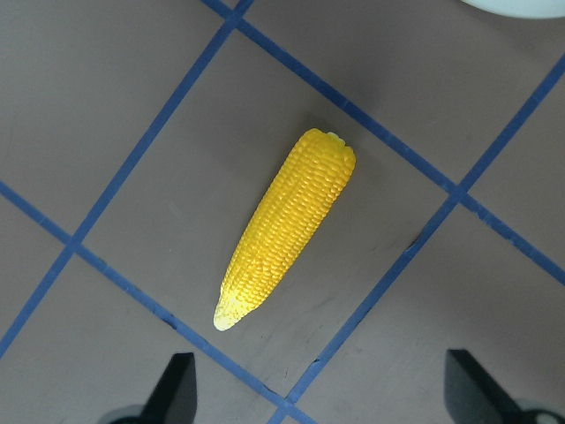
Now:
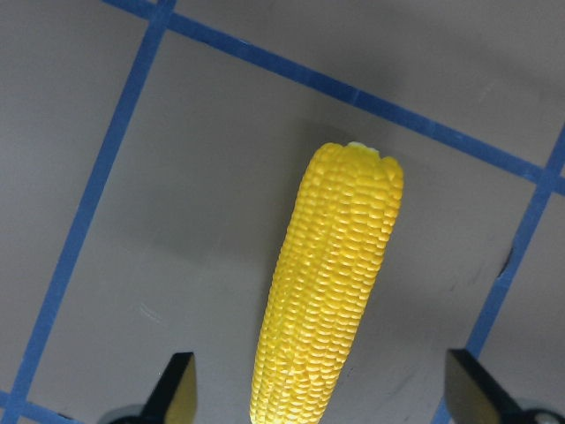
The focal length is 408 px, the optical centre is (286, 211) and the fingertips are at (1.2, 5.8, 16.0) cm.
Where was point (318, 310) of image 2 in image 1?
[279, 227]
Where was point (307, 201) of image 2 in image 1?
[291, 161]
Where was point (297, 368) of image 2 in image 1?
[256, 260]
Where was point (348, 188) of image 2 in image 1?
[316, 158]
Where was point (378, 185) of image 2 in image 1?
[335, 161]
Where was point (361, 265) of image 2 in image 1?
[312, 208]
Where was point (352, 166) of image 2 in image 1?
[322, 145]
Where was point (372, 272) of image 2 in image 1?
[319, 215]
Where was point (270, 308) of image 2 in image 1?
[251, 222]
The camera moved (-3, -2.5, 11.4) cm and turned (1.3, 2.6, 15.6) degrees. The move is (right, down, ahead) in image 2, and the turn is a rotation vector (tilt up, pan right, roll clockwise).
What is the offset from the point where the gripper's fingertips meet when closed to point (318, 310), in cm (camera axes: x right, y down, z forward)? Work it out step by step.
Match in image 1: (279, 227)
Lens distortion: small
With the camera's turn undone = (279, 227) rotated by (-1.3, -2.6, -15.6) degrees = (266, 240)
Parallax in y = 240 − 310 = -70 px
Pixels from centre = 240 − 211 = 29 px
Depth = (focal length × move down − pixels from centre × move ahead) / parallax = (408 × (-2.5) − 29 × 11.4) / (-70) = (-1020 − 330.6) / (-70) = -1350.6 / (-70) = 19.3 cm
Right of the camera = (x − centre x) × depth / focal length = (318 − 286) × 19.3 / 408 = 1.5 cm
Down from the camera = (y − centre y) × depth / focal length = (310 − 211) × 19.3 / 408 = 4.7 cm
From the fingertips = (right, down, depth) − fingertips = (1.5, 4.7, 19.3) − (1.2, 5.8, 16.0) = (0.3, -1.1, 3.3) cm
If I closed now, would that point be between the fingertips? no
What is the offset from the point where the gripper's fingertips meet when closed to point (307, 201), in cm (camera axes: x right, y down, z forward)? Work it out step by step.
Match in image 1: (291, 161)
Lens distortion: small
With the camera's turn undone = (291, 161) rotated by (-1.3, -2.6, -15.6) degrees = (260, 173)
Parallax in x = 260 − 307 = -47 px
Pixels from centre = 260 − 286 = -26 px
Depth = (focal length × move right − pixels from centre × move ahead) / parallax = (408 × (-3) − (-26) × 11.4) / (-47) = (-1224 − (-296.4)) / (-47) = -927.6 / (-47) = 19.7 cm
Right of the camera = (x − centre x) × depth / focal length = (307 − 286) × 19.7 / 408 = 1.0 cm
Down from the camera = (y − centre y) × depth / focal length = (201 − 211) × 19.7 / 408 = -0.5 cm
From the fingertips = (right, down, depth) − fingertips = (1.0, -0.5, 19.7) − (1.2, 5.8, 16.0) = (-0.2, -6.3, 3.7) cm
If I closed now, would that point be between the fingertips? no
